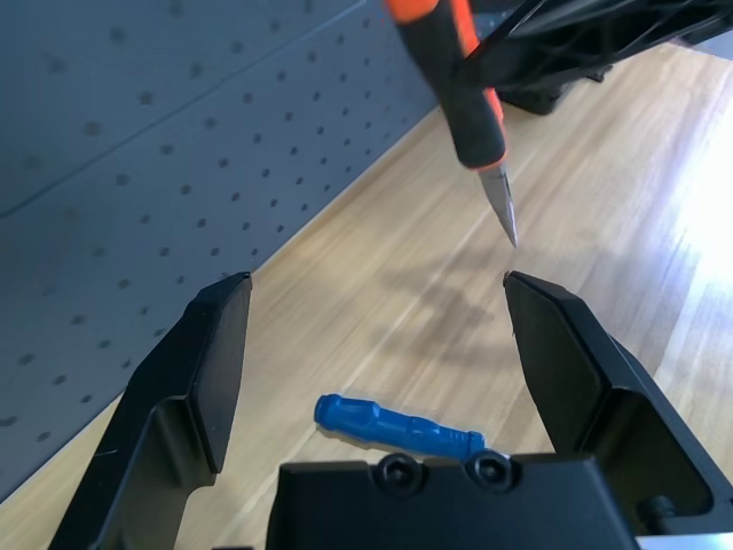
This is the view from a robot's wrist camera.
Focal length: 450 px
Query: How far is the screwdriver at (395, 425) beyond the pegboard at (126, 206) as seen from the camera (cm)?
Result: approx. 3.4 cm
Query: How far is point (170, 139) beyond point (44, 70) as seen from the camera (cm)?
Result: approx. 5.0 cm
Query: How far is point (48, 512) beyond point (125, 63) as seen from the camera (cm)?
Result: approx. 6.1 cm
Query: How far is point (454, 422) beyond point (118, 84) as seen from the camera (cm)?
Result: approx. 7.8 cm
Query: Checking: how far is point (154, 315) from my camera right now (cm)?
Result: approx. 23.6 cm
